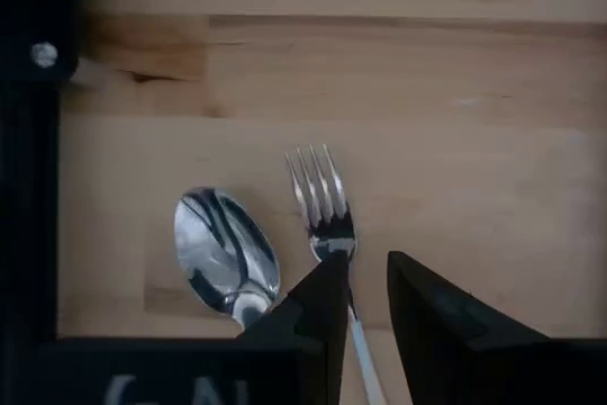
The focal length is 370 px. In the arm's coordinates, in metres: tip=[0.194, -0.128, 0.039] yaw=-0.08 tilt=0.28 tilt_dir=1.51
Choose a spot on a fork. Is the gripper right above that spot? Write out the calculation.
Fork: at (326, 214)
Where the gripper would land: (361, 240)
Error right in the picture ≈ -0.016 m
Error up in the picture ≈ 0.012 m
Picture right, in the arm's axes = (cos(yaw), sin(yaw)) = (cos(-0.08), sin(-0.08)) = (0.997, -0.080)
Picture up, in the arm's axes = (-sin(yaw), cos(yaw)) = (0.080, 0.997)
Move = error right × picture right + error up × picture up = -0.016 × (0.997, -0.080) + 0.012 × (0.080, 0.997) = (-0.015, 0.013) m
Target = tip + move = (0.194, -0.128) + (-0.015, 0.013) = (0.179, -0.115) m
Distance to move = √((-0.015)² + 0.013²) = 0.01985 m
Lined up (within 0.02 m)? 0.01985 < 0.02, so yes
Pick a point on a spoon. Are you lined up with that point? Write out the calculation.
Spoon: at (227, 253)
Where the gripper would land: (361, 240)
Error right in the picture ≈ -0.059 m
Error up in the picture ≈ -0.005 m
Picture right, in the arm's axes = (cos(yaw), sin(yaw)) = (cos(-0.08), sin(-0.08)) = (0.997, -0.080)
Picture up, in the arm's axes = (-sin(yaw), cos(yaw)) = (0.080, 0.997)
Move = error right × picture right + error up × picture up = -0.059 × (0.997, -0.080) + (-0.005) × (0.080, 0.997) = (-0.059, 0.000) m
Target = tip + move = (0.194, -0.128) + (-0.059, 0.000) = (0.135, -0.128) m
Distance to move = √((-0.059)² + 0.000²) = 0.059 m
Lined up (within 0.02 m)? 0.059 ≥ 0.02, so no
